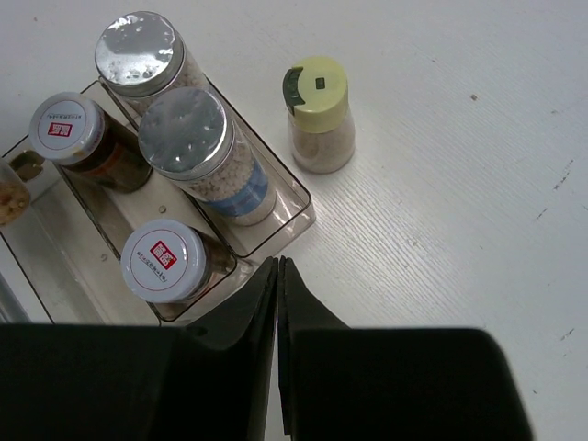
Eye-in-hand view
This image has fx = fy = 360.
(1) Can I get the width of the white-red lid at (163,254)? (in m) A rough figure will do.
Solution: 0.06 m
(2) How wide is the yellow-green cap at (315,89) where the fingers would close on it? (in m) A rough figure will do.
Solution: 0.05 m
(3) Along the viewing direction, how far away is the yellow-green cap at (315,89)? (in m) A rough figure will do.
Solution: 0.26 m
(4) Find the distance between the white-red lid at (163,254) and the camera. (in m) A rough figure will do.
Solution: 0.26 m
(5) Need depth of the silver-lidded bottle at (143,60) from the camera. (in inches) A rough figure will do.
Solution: 9 in
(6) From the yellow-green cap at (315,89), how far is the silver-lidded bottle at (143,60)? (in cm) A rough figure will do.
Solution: 12 cm
